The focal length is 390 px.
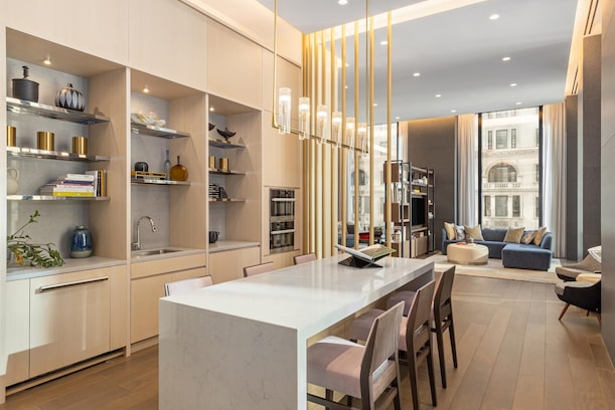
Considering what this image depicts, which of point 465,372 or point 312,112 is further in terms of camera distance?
point 312,112

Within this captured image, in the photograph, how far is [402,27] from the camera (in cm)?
507

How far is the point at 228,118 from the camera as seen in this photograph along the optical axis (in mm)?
5093

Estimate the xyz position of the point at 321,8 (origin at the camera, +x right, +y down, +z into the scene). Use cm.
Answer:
(16, -220, 435)

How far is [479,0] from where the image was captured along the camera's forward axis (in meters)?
4.43

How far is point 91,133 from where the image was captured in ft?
11.8

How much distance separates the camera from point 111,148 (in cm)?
344

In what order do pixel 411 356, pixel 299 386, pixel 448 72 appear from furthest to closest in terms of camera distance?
1. pixel 448 72
2. pixel 411 356
3. pixel 299 386

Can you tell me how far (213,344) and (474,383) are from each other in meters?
2.05

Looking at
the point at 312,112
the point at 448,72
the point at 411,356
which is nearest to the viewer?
the point at 411,356

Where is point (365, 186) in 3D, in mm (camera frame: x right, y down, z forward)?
(1803, -574, 12011)

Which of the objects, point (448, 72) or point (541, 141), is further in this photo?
point (541, 141)

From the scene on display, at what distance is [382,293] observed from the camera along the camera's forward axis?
2371 mm

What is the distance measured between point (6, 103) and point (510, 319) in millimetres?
5133

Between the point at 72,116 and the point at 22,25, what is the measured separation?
756 millimetres

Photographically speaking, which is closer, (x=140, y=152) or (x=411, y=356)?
(x=411, y=356)

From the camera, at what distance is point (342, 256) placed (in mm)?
3815

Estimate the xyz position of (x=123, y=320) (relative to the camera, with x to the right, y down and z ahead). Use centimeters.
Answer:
(-157, 98, 329)

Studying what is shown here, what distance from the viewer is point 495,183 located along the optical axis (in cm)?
1019

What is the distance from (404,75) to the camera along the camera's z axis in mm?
6870

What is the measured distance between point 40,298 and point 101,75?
1990 mm

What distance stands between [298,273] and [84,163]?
232 cm

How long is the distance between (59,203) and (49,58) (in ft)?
3.97
